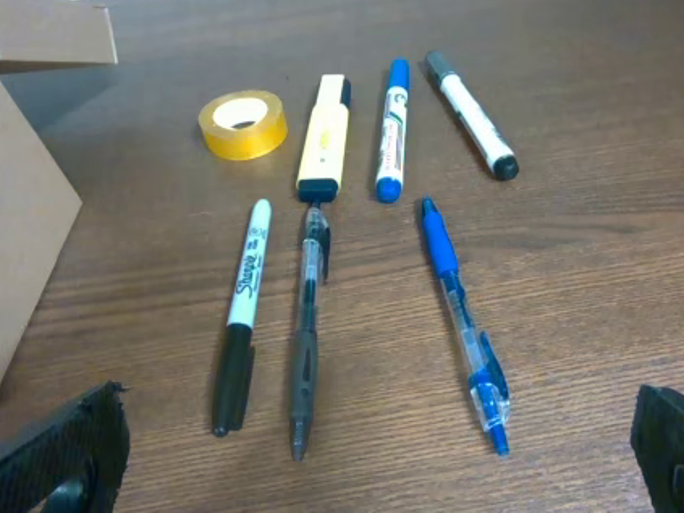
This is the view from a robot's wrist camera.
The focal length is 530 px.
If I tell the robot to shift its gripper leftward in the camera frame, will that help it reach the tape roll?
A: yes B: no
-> A
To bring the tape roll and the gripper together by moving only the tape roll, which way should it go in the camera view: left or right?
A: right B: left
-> A
